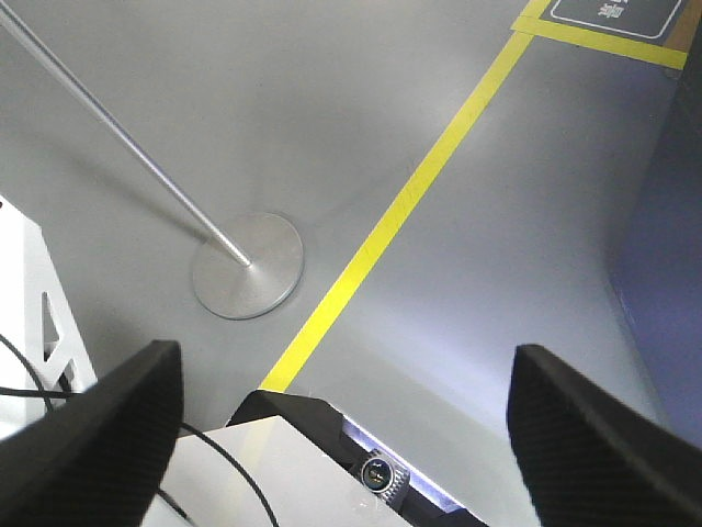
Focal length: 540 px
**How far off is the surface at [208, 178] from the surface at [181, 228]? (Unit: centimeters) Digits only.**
16.9

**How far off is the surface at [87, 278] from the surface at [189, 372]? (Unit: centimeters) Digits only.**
43.5

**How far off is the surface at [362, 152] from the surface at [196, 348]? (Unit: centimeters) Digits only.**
62.2

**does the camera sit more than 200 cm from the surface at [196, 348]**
No

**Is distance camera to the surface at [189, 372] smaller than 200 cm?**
Yes

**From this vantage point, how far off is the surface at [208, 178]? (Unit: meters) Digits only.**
1.486

